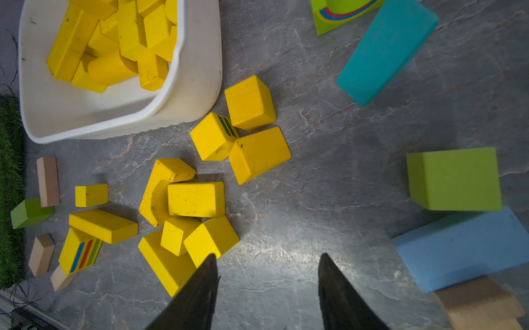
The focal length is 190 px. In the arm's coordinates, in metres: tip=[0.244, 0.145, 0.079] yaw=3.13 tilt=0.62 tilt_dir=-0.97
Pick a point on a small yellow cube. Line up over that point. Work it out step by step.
Small yellow cube: at (213, 237)
Spot straight below the gripper: (296, 226)
Error right in the image ≈ -0.064 m
Error up in the image ≈ -0.009 m
Image right, in the arm's axes = (cos(yaw), sin(yaw)) = (cos(3.13), sin(3.13)) = (-1.000, 0.012)
Image up, in the arm's axes = (-sin(yaw), cos(yaw)) = (-0.012, -1.000)
Move = error right × image right + error up × image up = -0.064 × (-1.000, 0.012) + (-0.009) × (-0.012, -1.000) = (0.064, 0.008) m
Target = tip + move = (0.244, 0.145) + (0.064, 0.008) = (0.308, 0.153) m
Distance to move = √(0.064² + 0.008²) = 0.064 m
Lined up before the move (within 0.02 m)? 0.064 ≥ 0.02, so no
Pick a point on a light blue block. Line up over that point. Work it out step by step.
Light blue block: at (405, 23)
Spot straight below the gripper: (296, 226)
Error right in the image ≈ 0.069 m
Error up in the image ≈ 0.123 m
Image right, in the arm's axes = (cos(yaw), sin(yaw)) = (cos(3.13), sin(3.13)) = (-1.000, 0.012)
Image up, in the arm's axes = (-sin(yaw), cos(yaw)) = (-0.012, -1.000)
Move = error right × image right + error up × image up = 0.069 × (-1.000, 0.012) + 0.123 × (-0.012, -1.000) = (-0.070, -0.122) m
Target = tip + move = (0.244, 0.145) + (-0.070, -0.122) = (0.174, 0.023) m
Distance to move = √((-0.070)² + (-0.122)²) = 0.141 m
Lined up before the move (within 0.02 m)? 0.141 ≥ 0.02, so no
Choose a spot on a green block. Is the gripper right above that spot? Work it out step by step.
Green block: at (454, 179)
Spot straight below the gripper: (296, 226)
Error right in the image ≈ 0.092 m
Error up in the image ≈ 0.043 m
Image right, in the arm's axes = (cos(yaw), sin(yaw)) = (cos(3.13), sin(3.13)) = (-1.000, 0.012)
Image up, in the arm's axes = (-sin(yaw), cos(yaw)) = (-0.012, -1.000)
Move = error right × image right + error up × image up = 0.092 × (-1.000, 0.012) + 0.043 × (-0.012, -1.000) = (-0.093, -0.042) m
Target = tip + move = (0.244, 0.145) + (-0.093, -0.042) = (0.151, 0.103) m
Distance to move = √((-0.093)² + (-0.042)²) = 0.102 m
Lined up (within 0.02 m)? 0.102 ≥ 0.02, so no
